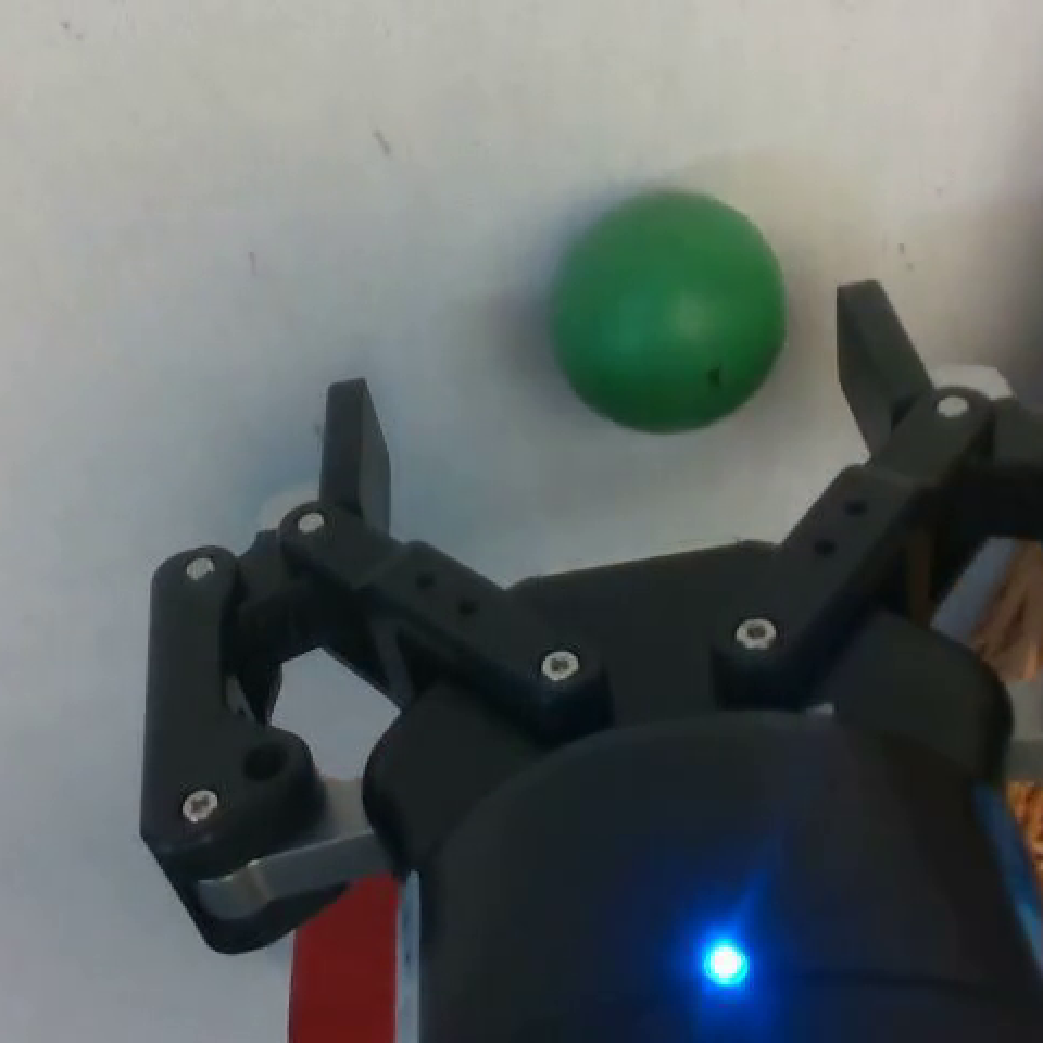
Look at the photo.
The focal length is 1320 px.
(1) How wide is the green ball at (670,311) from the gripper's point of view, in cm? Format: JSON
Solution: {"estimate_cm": 4.2}
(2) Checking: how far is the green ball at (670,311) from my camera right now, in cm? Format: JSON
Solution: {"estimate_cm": 22.7}
